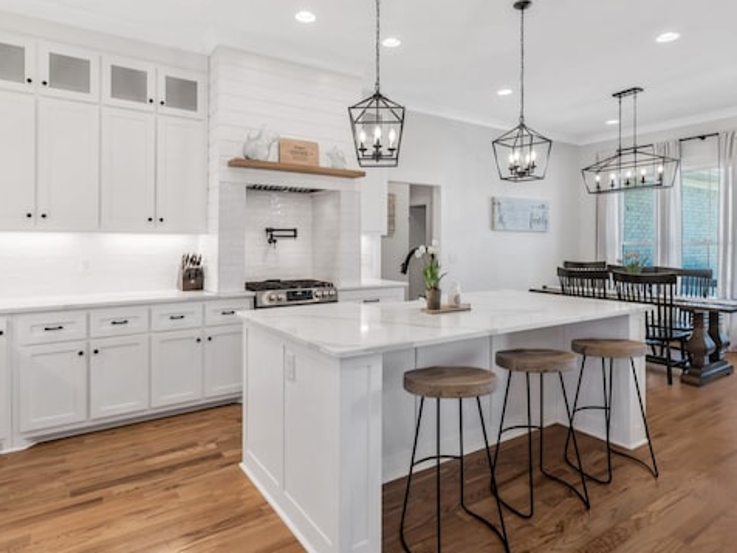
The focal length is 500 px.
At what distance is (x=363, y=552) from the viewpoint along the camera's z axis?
1984 millimetres

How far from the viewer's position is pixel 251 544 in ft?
7.05

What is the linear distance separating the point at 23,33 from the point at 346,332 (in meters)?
3.26

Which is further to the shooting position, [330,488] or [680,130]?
[680,130]

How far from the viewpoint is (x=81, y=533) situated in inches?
86.8

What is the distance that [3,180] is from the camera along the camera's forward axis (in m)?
3.36

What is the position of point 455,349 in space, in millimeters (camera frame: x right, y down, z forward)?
(504, 423, 2890)

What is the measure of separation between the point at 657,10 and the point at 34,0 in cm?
438

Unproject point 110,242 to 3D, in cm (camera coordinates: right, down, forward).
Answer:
(-213, -28, 405)

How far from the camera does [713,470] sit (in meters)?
2.90

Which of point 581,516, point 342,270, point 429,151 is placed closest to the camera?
point 581,516

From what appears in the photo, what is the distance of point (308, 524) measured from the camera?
2.15 m

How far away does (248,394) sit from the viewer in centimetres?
279

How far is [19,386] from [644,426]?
13.1 feet

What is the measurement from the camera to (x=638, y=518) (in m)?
2.38

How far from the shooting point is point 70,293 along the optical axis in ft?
12.7

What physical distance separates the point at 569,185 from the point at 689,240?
1835 millimetres

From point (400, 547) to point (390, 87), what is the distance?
456cm

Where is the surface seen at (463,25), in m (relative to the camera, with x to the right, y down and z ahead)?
(0.73, -1.94, 3.93)

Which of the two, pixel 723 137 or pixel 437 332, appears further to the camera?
pixel 723 137

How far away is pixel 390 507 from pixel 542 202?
591 centimetres

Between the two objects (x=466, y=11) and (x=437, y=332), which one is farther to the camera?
(x=466, y=11)

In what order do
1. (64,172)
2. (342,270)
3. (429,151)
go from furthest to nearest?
(429,151) → (342,270) → (64,172)
